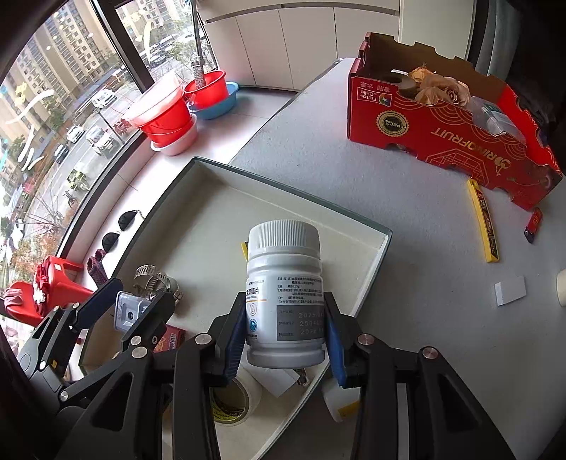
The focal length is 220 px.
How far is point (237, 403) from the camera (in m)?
0.137
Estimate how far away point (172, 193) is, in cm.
20.1
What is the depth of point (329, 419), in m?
0.127
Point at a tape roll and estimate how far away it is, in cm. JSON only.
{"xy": [232, 403], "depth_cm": 13.7}
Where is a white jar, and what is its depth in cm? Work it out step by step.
Pixel: (283, 286)
Edges: (246, 295), (322, 293)
Span in the image = sqrt((322 - 246)^2 + (295 - 293)^2) = 76 px
Real span ≈ 3.5 cm
Depth = focal length * real span / span in the image = 220 * 3.5 / 76 = 10.1 cm
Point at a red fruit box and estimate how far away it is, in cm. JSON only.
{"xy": [441, 134], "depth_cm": 16.0}
